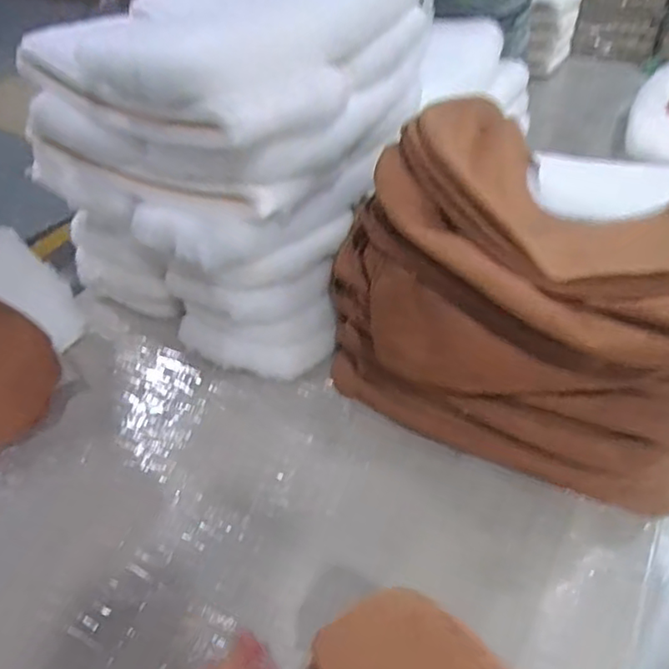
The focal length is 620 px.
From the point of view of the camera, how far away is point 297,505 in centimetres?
78.6

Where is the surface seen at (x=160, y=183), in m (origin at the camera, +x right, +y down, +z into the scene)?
(-0.226, -0.195, 0.813)

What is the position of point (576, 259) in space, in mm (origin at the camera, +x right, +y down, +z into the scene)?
(280, -86, 723)

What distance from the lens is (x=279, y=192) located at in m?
0.76

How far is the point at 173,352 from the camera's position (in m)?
1.02

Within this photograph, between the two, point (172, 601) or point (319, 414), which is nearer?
point (172, 601)

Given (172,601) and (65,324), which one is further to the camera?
(65,324)

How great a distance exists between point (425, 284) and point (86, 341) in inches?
24.16

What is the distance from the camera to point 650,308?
23.58 inches

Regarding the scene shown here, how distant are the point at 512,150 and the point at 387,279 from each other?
0.870 ft

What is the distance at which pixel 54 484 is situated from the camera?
81.7cm

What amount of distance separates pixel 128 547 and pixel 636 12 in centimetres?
253.9

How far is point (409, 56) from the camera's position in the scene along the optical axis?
35.51 inches

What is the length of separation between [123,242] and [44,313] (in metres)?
0.18

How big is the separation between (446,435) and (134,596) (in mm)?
429

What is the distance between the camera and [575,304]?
63.6 cm

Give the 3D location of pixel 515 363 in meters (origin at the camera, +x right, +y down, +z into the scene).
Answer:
(0.200, 0.032, 0.684)

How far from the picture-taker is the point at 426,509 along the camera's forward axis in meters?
0.76

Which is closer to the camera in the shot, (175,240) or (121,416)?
(175,240)

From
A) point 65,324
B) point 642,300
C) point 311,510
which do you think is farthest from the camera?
point 65,324

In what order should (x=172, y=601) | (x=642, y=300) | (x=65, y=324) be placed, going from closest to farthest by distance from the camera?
(x=642, y=300) → (x=172, y=601) → (x=65, y=324)

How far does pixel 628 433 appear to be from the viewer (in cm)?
70.8

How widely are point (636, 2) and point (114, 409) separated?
7.847 ft
